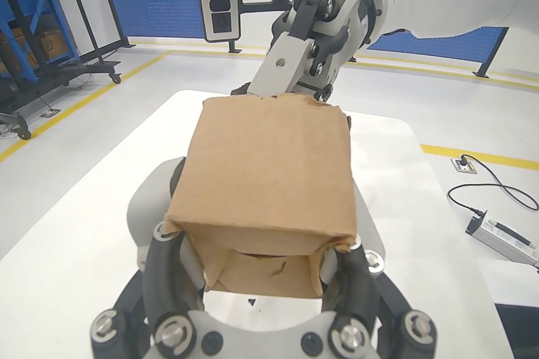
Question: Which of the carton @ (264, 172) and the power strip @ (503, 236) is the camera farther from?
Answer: the power strip

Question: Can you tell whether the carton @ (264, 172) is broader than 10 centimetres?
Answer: no

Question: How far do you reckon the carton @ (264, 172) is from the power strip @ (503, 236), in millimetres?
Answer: about 1351 millimetres

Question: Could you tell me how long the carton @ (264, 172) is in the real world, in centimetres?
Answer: about 10.1 centimetres

